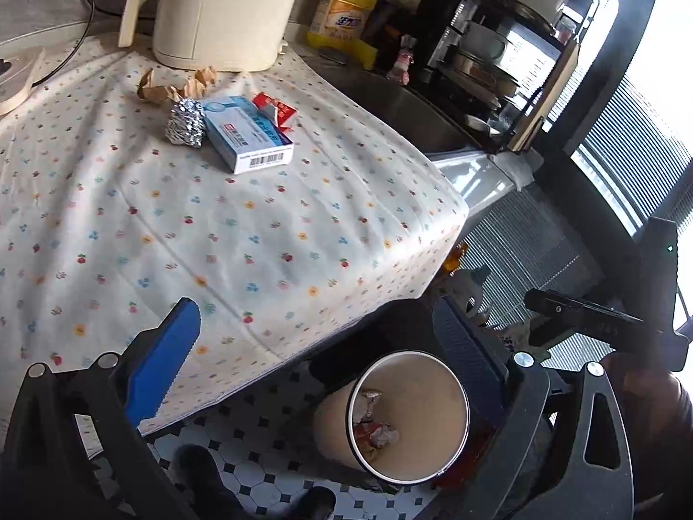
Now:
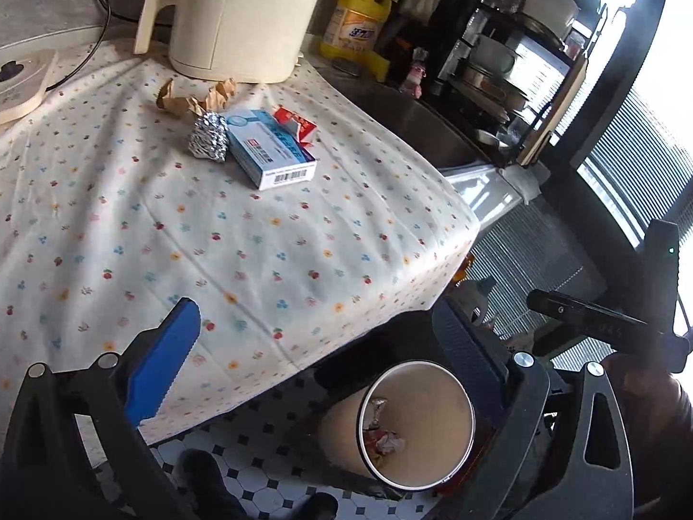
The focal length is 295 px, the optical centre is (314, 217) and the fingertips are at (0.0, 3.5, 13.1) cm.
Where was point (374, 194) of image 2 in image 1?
[355, 177]
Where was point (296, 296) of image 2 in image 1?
[268, 279]
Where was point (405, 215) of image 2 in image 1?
[388, 199]
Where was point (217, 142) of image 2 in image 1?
[192, 127]
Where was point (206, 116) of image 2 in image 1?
[182, 103]
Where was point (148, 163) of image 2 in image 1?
[127, 151]
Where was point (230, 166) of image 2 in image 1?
[206, 151]
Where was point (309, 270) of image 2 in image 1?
[282, 252]
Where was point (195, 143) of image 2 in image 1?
[171, 129]
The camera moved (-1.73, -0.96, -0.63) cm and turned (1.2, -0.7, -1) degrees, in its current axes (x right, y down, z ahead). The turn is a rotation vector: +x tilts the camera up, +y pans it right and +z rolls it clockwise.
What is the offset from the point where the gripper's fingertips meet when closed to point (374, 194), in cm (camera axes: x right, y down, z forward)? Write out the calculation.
Match in image 1: (355, 177)
Lens distortion: small
Without the rotation = (355, 177) rotated by (-1.2, 0.7, 1) degrees = (359, 184)
Disparity in x = 359 - 374 = -15 px
Pixels from centre = 359 - 314 = 45 px
Depth = (focal length × move right - pixels from centre × move ahead) / disparity = (295 × (-1.73) - 45 × (-0.63)) / (-15) = (-510.35 - (-28.35)) / (-15) = -482 / (-15) = 32.1 cm
Right of the camera = (x - centre x) × depth / focal length = (374 - 314) × 32.1 / 295 = 6.5 cm
Down from the camera = (y - centre y) × depth / focal length = (194 - 217) × 32.1 / 295 = -2.5 cm
From the fingertips = (right, down, depth) - fingertips = (6.5, -2.5, 32.1) - (0.0, 3.5, 13.1) = (6.5, -6.0, 19.0) cm
Is that point where the fingertips would close? no
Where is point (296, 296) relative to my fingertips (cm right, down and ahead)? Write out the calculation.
Match in image 1: (268, 279)
Lens distortion: small
Without the rotation = (268, 279) rotated by (-1.2, 0.7, 1) degrees = (270, 285)
Disparity in x = 270 - 296 = -26 px
Pixels from centre = 270 - 314 = -44 px
Depth = (focal length × move right - pixels from centre × move ahead) / disparity = (295 × (-1.73) - (-44) × (-0.63)) / (-26) = (-510.35 - 27.72) / (-26) = -538.07 / (-26) = 20.7 cm
Right of the camera ≈ -1.3 cm
Down from the camera ≈ 5.7 cm
From the fingertips = (right, down, depth) - fingertips = (-1.3, 5.7, 20.7) - (0.0, 3.5, 13.1) = (-1.3, 2.2, 7.6) cm
Is that point where the fingertips would close? no
